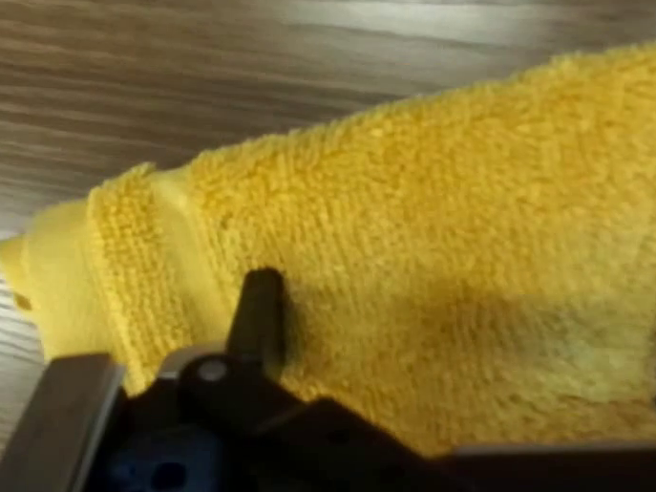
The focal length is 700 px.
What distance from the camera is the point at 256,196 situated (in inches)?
6.15

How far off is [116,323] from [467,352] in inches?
3.15

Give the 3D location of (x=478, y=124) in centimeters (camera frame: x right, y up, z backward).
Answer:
(3.1, 2.5, -14.2)

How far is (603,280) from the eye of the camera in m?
0.139

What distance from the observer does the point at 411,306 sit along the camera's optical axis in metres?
0.151

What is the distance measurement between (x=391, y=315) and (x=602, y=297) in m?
0.044

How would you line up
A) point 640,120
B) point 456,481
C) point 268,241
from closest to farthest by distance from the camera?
point 456,481 → point 640,120 → point 268,241

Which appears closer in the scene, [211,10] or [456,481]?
[456,481]

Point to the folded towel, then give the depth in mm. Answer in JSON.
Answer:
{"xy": [565, 192], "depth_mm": 138}

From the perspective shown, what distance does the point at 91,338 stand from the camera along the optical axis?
168mm

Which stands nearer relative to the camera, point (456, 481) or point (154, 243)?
point (456, 481)

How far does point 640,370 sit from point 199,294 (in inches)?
3.78

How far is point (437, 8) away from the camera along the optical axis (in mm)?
151

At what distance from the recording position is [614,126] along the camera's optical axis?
135 millimetres

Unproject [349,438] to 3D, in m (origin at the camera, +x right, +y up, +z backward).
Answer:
(0.003, -0.025, -0.091)

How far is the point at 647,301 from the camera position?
13.7 centimetres

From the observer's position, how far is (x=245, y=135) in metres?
0.168

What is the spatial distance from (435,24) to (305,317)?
7.1 centimetres
